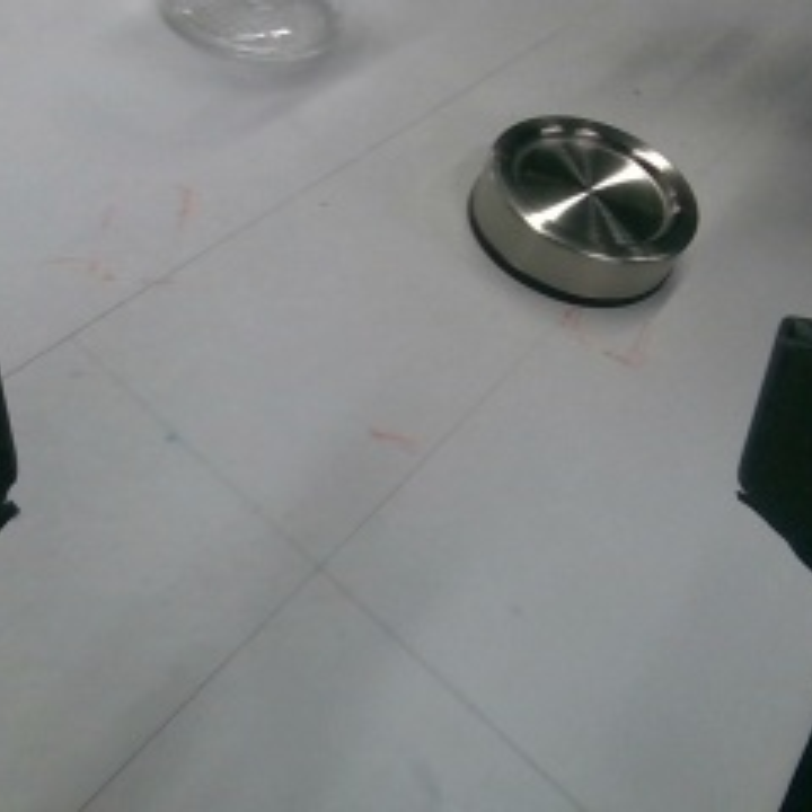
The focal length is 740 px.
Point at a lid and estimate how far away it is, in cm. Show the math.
Position in the image: (583, 208)
Opposite edges: (489, 161), (674, 260)
Size in pixels = √((674 - 489)² + (260 - 161)²) = 210 px
Real size ≈ 6.6 cm
Depth = focal length · real size / size in pixels = 740 · 6.6 / 210 = 23.3 cm
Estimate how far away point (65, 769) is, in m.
0.140
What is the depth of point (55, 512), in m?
0.169
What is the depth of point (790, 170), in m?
0.294
